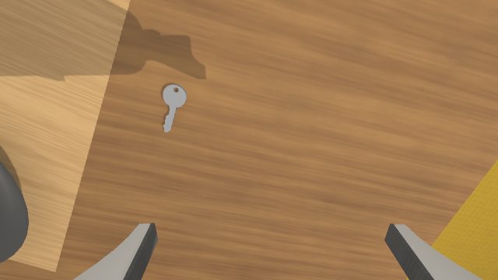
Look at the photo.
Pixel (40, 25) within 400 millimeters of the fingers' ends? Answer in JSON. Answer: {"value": true}
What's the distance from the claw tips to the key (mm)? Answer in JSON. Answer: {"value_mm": 135}
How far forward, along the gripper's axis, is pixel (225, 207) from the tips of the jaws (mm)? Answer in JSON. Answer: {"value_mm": 115}
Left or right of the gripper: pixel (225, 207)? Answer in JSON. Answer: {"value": "left"}
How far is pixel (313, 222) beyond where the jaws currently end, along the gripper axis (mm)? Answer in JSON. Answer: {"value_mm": 117}
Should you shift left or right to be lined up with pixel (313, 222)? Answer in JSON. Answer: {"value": "right"}
